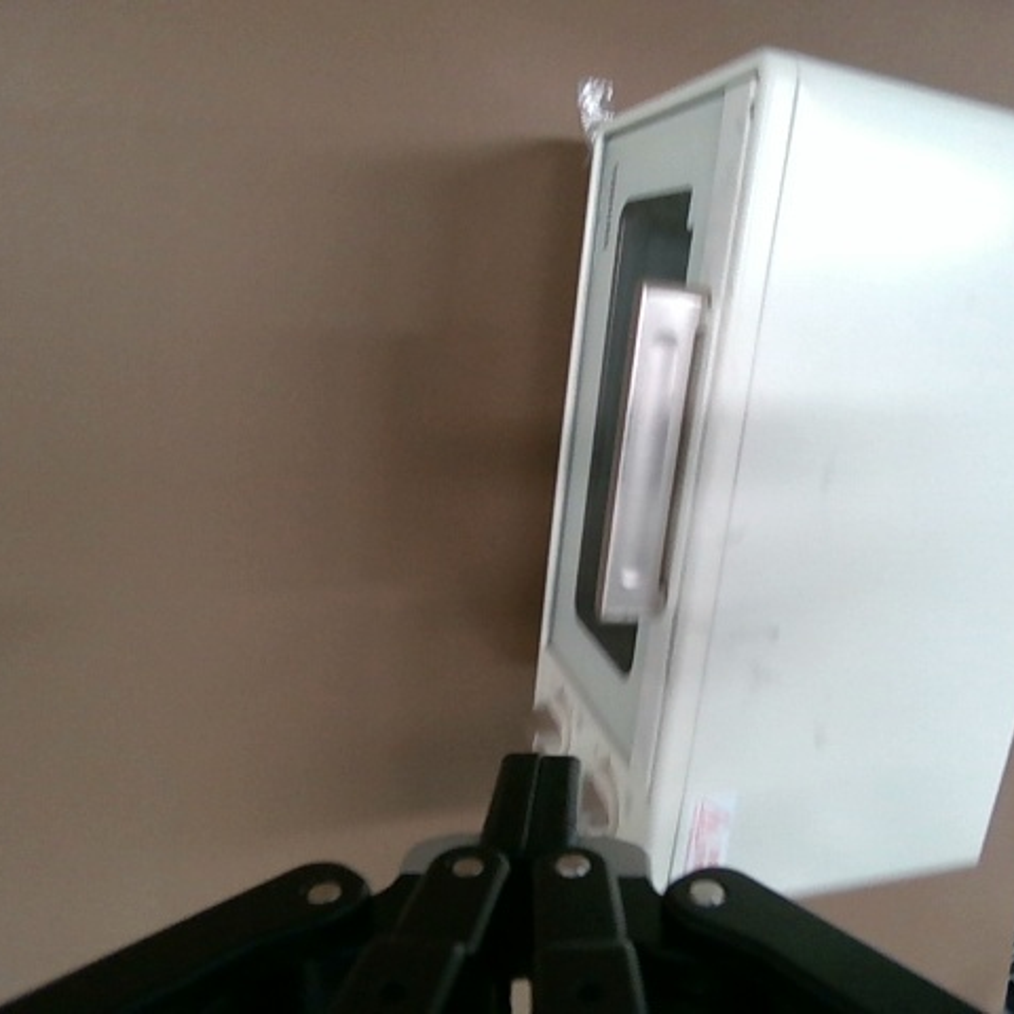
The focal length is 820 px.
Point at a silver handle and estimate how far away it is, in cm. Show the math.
Pixel: (670, 307)
Endpoints: (625, 619), (673, 285)
Span in the image = √((673 - 625)² + (619 - 285)²) = 337 px
Physical span ≈ 13.3 cm
Distance = focal length · physical span / span in the image = 820 · 13.3 / 337 = 32.4 cm
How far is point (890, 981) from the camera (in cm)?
8.5
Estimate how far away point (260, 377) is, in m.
0.432
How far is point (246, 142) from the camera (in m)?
0.401
